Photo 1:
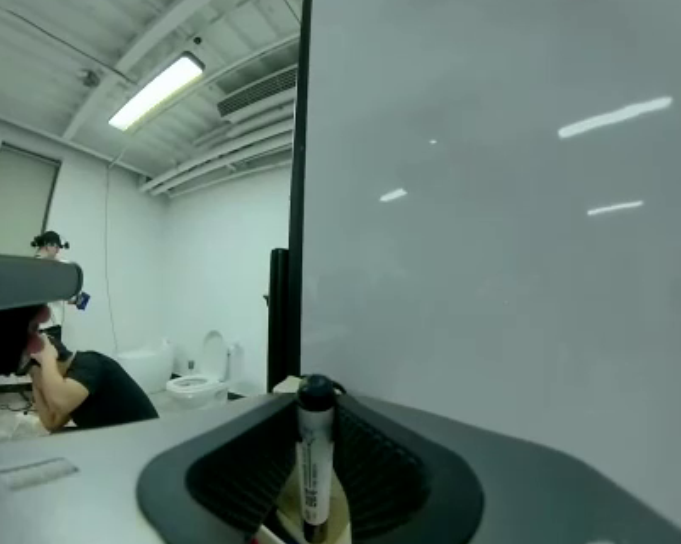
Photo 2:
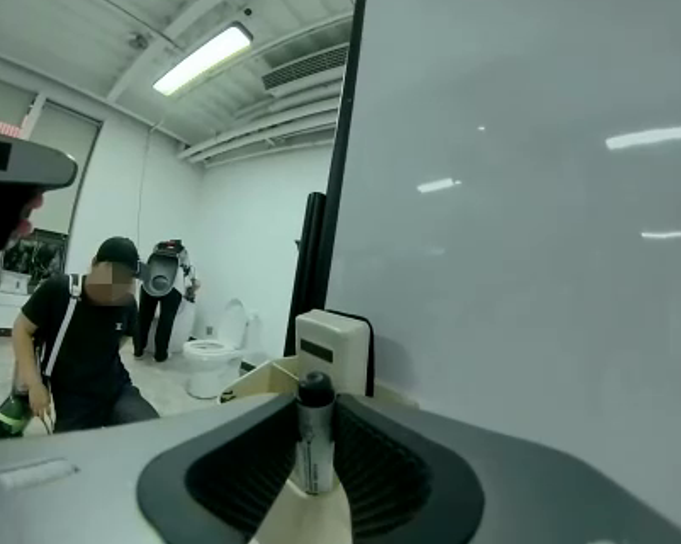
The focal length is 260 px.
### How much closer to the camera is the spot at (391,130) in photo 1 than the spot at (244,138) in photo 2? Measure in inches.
99.8 inches.

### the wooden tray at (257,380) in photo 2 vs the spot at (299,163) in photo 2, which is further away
The spot at (299,163) in photo 2.

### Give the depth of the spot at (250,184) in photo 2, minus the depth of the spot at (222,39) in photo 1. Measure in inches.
72.0 inches.

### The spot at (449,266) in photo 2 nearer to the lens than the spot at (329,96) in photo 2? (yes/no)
Yes.

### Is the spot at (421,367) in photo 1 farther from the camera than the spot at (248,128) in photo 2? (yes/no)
No.

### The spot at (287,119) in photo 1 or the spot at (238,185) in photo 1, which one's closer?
The spot at (287,119) in photo 1.

